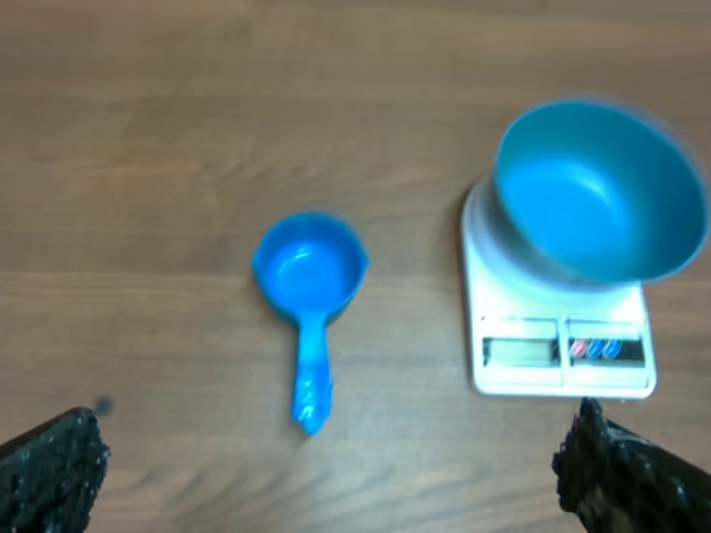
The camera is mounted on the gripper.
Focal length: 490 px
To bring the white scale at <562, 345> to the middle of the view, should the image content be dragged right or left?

Left.

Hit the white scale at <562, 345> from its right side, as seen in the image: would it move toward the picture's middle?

Yes.

